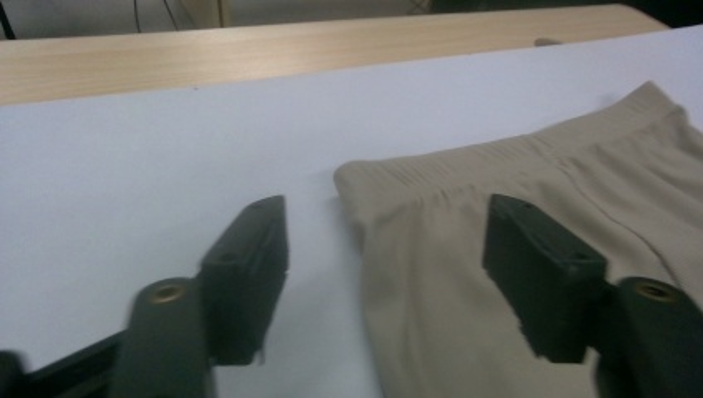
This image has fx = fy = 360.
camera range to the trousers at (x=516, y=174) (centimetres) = 19
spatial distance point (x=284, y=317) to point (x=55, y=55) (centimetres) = 23
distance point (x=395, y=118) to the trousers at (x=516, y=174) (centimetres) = 7
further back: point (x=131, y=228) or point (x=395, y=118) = point (x=395, y=118)
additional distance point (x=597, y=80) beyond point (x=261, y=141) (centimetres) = 11
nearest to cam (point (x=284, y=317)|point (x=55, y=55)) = point (x=284, y=317)
